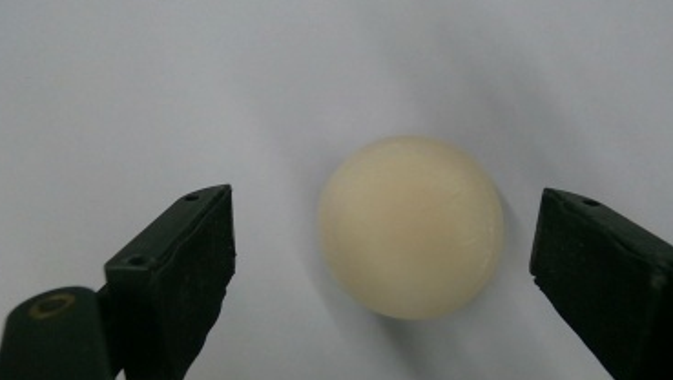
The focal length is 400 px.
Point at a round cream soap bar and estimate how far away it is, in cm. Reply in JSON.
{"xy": [424, 273], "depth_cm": 14.6}
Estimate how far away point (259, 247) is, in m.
0.17
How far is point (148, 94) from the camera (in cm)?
17.7
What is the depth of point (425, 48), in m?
0.18
